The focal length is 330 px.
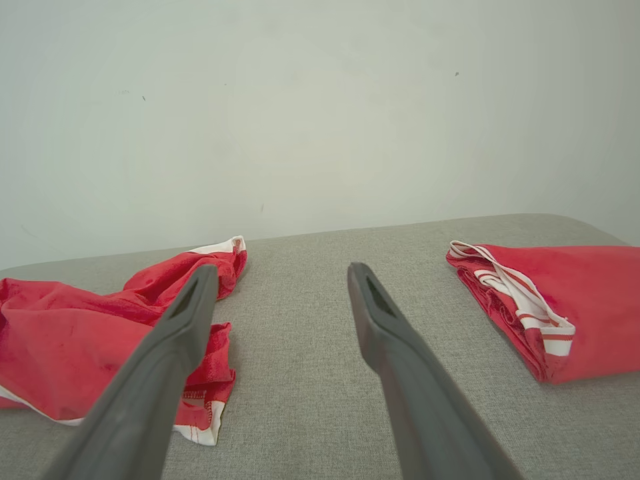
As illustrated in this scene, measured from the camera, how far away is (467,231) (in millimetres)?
467

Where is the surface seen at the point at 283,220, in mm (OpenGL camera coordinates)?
(-79, 42, -704)

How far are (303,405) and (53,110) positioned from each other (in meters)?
0.757

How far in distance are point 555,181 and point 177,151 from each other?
754mm

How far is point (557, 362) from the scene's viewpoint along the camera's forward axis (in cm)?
20.9

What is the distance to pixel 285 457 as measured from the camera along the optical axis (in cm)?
19.2

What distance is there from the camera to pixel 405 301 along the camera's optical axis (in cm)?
31.5

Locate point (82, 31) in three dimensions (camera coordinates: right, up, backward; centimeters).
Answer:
(-43.3, 38.2, -57.6)

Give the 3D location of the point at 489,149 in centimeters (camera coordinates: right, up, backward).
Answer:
(31.9, 17.0, -65.7)

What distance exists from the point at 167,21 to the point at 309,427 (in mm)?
680

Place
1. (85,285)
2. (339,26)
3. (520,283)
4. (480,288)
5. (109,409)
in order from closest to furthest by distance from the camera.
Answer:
(109,409), (520,283), (480,288), (85,285), (339,26)

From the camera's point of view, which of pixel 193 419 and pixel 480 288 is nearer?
pixel 193 419

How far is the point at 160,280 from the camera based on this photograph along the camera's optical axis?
11.94 inches

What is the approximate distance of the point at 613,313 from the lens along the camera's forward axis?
0.244 metres

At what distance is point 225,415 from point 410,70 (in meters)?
0.618

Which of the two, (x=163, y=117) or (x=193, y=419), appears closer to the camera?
(x=193, y=419)

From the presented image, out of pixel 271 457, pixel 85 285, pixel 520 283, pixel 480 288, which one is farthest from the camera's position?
pixel 85 285

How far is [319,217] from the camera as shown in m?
0.702

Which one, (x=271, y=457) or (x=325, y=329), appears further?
(x=325, y=329)

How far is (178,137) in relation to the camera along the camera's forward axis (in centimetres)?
64.2

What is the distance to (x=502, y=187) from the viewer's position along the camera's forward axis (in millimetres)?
683

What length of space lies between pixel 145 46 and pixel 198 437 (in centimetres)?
66.3

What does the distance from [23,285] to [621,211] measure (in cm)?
101.4
